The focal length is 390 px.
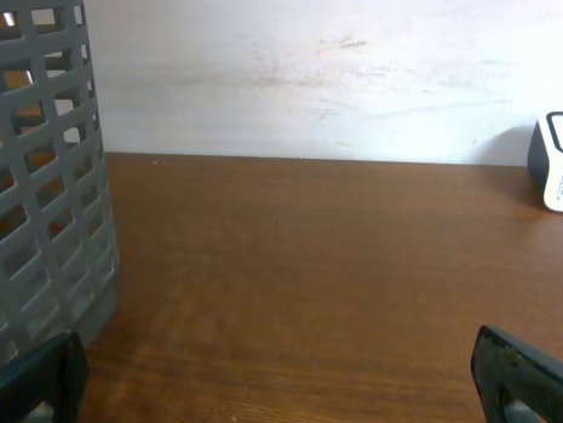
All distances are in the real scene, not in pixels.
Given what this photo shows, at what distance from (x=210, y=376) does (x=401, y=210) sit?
0.305m

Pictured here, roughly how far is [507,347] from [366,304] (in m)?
0.269

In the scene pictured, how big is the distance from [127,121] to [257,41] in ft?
0.897

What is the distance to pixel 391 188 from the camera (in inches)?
20.96

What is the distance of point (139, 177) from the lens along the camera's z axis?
60.1 centimetres

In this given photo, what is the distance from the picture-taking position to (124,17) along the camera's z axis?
1.954ft

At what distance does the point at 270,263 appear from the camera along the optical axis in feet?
1.317

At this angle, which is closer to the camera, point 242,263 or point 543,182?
point 242,263

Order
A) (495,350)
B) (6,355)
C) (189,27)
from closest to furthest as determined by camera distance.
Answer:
(495,350) < (6,355) < (189,27)

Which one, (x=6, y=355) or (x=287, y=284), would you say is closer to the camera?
(x=6, y=355)

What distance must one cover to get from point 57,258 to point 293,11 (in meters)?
0.455

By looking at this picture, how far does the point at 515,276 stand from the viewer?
0.366 metres

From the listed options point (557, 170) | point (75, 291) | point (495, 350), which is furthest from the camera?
point (557, 170)

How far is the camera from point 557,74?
0.517 meters

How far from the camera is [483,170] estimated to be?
1.867ft

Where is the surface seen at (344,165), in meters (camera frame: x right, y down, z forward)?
(0.097, -0.071, 0.608)

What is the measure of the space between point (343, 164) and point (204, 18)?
29.8cm

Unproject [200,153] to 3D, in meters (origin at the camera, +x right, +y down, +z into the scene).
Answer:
(-0.142, -0.101, 0.687)

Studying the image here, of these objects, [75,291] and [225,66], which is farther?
[225,66]

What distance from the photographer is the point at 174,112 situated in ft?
2.154

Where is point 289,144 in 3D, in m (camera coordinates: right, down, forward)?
(0.013, -0.109, 0.645)

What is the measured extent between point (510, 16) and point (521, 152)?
189mm

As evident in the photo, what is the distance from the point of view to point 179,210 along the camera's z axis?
1.666 ft
